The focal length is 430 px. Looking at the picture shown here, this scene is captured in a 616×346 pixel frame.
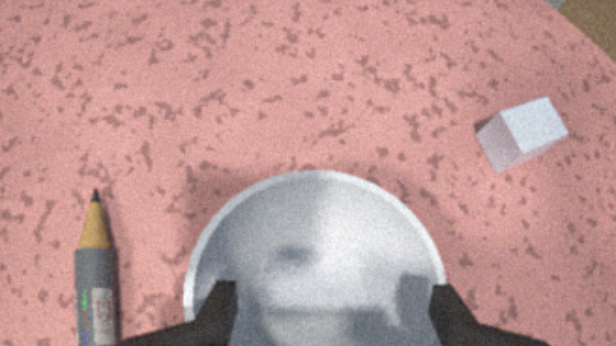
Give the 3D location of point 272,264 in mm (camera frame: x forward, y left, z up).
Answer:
(172, 15, -37)

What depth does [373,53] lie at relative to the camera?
22.6 centimetres

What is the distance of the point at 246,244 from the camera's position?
16.5cm

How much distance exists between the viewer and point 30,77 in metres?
0.195

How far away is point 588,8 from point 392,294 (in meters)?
1.841

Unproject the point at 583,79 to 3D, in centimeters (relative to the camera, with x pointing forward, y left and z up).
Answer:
(24.7, -18.8, 6.6)

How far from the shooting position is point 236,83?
0.681 feet

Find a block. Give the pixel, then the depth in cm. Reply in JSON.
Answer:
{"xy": [521, 133], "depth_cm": 18.5}

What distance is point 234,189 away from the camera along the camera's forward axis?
7.34 inches

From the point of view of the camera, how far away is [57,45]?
0.671 ft

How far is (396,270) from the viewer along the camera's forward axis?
167mm

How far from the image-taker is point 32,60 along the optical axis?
19.9 cm

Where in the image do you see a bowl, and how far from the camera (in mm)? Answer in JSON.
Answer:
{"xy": [319, 290], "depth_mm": 170}
